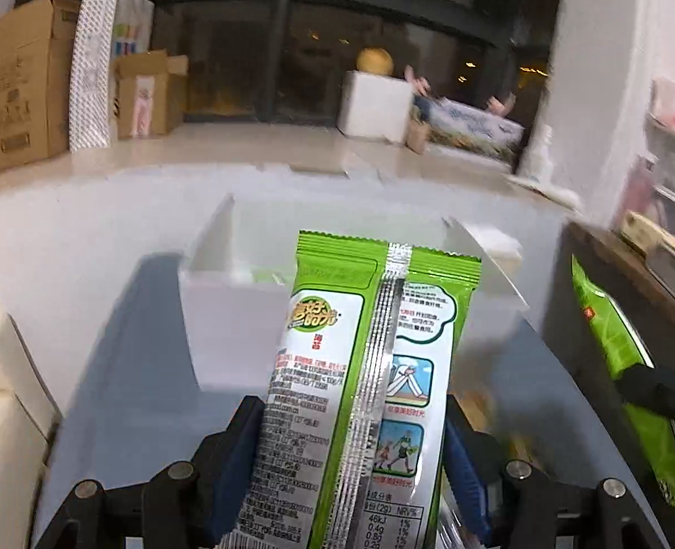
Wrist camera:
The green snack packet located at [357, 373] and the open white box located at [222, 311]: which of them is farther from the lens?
The open white box lies farther out.
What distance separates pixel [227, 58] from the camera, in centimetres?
Pixel [227, 58] sits about 83.5 cm away.
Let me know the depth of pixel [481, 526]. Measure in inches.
Maybe 2.3 in.
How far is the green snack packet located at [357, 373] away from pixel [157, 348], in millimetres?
Around 296 mm.
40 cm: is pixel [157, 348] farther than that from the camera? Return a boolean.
false
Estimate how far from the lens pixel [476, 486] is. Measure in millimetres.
That's 69 mm.
